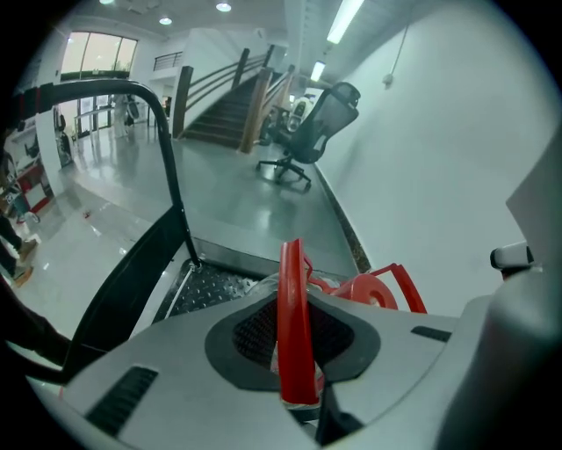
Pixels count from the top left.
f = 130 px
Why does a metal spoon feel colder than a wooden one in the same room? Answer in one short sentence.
Metal conducts heat away from your hand faster than wood does.
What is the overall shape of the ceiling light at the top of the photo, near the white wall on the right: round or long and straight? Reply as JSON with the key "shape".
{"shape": "long and straight"}
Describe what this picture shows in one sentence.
A fisheye view from a gripper holding red objects looks out over a bright indoor space with a glossy floor, a rolling office chair and a staircase with railings.
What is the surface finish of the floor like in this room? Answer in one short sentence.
The floor is smooth and glossy, with visible reflections.
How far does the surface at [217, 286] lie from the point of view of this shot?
Around 506 mm.
